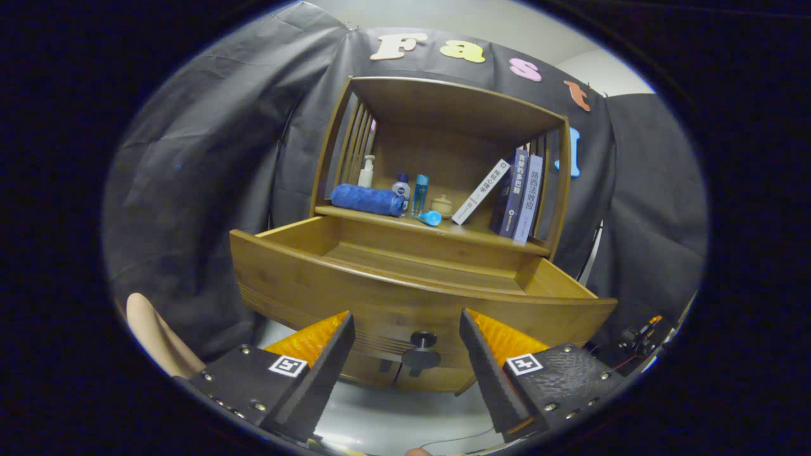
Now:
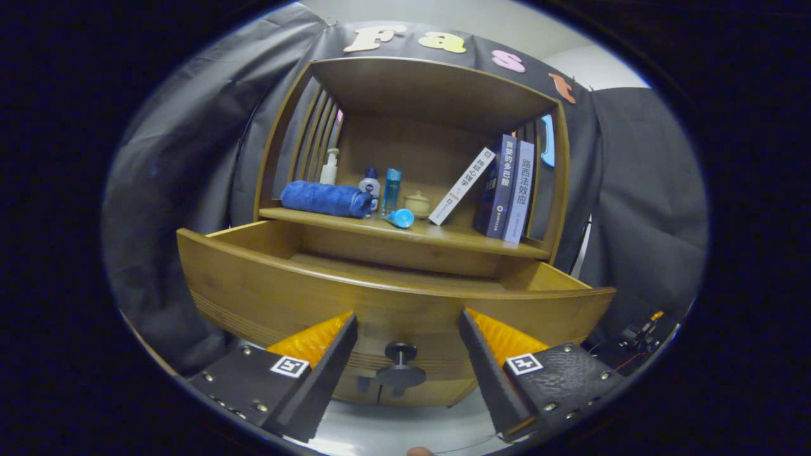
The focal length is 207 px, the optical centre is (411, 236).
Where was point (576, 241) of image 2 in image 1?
[587, 244]
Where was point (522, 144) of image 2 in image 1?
[532, 158]
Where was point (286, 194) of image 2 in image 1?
[336, 195]
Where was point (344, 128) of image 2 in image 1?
[377, 136]
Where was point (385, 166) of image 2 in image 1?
[415, 172]
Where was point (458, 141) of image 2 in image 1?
[479, 150]
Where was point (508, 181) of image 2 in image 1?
[519, 189]
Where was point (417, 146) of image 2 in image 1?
[443, 154]
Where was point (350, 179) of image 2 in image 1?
[384, 182]
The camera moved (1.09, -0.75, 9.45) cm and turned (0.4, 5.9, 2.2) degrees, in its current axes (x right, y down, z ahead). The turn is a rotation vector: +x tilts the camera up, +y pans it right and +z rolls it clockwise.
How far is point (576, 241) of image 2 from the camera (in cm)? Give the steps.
Match in image 1: (587, 244)
Lens distortion: too large to triangulate
Depth ≈ 74.6 cm
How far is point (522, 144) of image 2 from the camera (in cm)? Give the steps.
Match in image 1: (532, 158)
Lens distortion: too large to triangulate
Depth ≈ 35.4 cm
